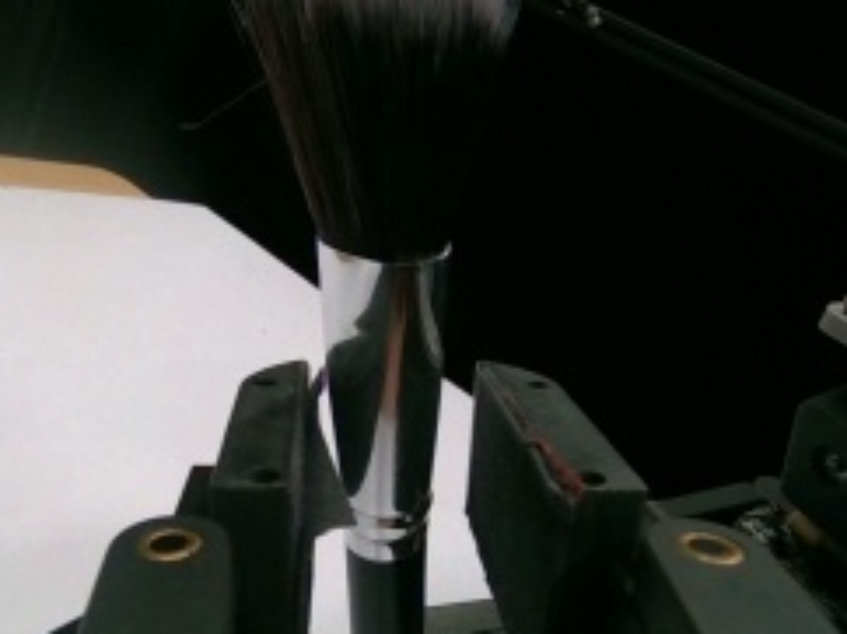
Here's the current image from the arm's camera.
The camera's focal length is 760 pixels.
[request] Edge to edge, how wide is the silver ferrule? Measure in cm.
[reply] 1.3 centimeters.
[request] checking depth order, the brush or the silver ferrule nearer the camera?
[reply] The brush.
